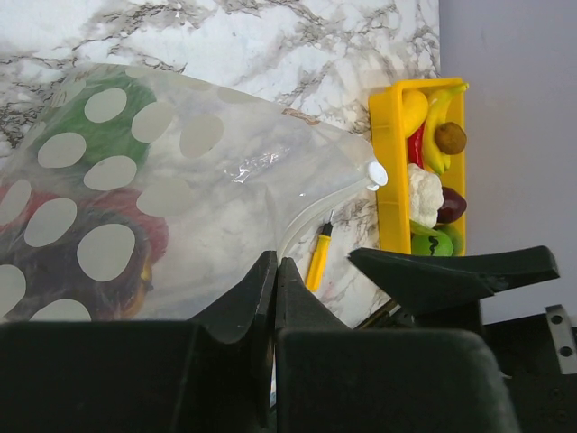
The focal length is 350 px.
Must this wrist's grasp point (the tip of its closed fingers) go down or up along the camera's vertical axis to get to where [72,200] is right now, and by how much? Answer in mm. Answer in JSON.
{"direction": "up", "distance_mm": 30}

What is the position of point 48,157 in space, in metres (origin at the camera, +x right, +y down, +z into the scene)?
(-0.162, -0.042, 0.233)

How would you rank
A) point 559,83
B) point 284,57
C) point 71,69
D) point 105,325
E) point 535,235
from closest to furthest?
1. point 105,325
2. point 71,69
3. point 284,57
4. point 559,83
5. point 535,235

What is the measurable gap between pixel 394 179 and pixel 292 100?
0.215 meters

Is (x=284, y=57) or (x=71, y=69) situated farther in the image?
(x=284, y=57)

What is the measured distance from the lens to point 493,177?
752 mm

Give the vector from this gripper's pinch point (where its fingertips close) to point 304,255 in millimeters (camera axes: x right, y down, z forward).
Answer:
(25, 30, 348)

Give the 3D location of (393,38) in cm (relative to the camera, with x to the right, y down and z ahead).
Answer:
(17.5, -31.2, 59.8)

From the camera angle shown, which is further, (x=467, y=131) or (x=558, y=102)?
(x=467, y=131)

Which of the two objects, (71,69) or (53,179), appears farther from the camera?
(71,69)

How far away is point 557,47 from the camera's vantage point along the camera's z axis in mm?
619

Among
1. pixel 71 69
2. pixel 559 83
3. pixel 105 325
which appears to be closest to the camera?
pixel 105 325

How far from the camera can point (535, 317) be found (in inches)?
8.24

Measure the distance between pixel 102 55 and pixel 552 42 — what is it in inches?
28.57

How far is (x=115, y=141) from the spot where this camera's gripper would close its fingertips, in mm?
147

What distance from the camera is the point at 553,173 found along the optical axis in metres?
0.676

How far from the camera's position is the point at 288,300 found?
9.3cm

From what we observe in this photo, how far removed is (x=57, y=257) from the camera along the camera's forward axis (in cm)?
18.6

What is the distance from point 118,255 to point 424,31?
0.709 meters

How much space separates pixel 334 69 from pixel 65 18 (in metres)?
0.334

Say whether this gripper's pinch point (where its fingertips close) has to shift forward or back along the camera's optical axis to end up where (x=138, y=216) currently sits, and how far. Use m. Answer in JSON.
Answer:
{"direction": "forward", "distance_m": 0.039}

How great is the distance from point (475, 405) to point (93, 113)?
0.278 meters

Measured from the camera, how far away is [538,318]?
8.19 inches

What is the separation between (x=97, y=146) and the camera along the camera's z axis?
0.226m

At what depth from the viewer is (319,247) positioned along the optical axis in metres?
0.504

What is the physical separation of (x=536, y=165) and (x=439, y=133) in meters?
0.220

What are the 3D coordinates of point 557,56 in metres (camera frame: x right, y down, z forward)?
(0.475, -0.292, 0.622)
